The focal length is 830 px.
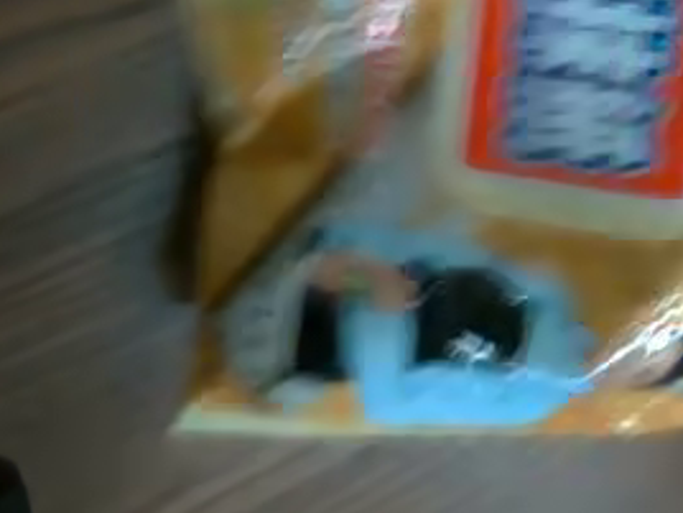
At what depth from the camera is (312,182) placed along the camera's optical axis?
0.15 m

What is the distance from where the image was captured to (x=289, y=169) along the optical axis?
15.5 cm

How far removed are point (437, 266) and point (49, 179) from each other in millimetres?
79

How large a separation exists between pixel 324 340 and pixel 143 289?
0.05 meters

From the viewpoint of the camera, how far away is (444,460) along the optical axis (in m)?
0.25

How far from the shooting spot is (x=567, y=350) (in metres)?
0.15

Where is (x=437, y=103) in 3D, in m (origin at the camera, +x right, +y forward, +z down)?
(0.017, 0.148, -0.028)

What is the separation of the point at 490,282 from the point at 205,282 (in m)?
0.06

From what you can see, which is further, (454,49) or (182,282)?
(182,282)

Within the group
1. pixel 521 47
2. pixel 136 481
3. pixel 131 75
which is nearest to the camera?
pixel 521 47

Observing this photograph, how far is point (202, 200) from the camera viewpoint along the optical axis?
179 millimetres

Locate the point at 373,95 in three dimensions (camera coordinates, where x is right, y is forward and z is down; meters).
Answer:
(0.006, 0.150, -0.029)

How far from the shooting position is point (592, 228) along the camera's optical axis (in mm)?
146

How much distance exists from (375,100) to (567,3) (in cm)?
3.8

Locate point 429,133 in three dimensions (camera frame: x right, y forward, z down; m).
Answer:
(0.016, 0.149, -0.022)

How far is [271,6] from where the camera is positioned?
143 millimetres

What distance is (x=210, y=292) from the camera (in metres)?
0.17

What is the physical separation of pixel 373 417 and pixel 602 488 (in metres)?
0.14

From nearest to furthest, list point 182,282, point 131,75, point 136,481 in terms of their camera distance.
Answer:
point 131,75
point 182,282
point 136,481

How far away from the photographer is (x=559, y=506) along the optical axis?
0.27m

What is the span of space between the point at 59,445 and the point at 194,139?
0.299 ft

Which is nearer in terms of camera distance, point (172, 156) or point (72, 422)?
point (172, 156)
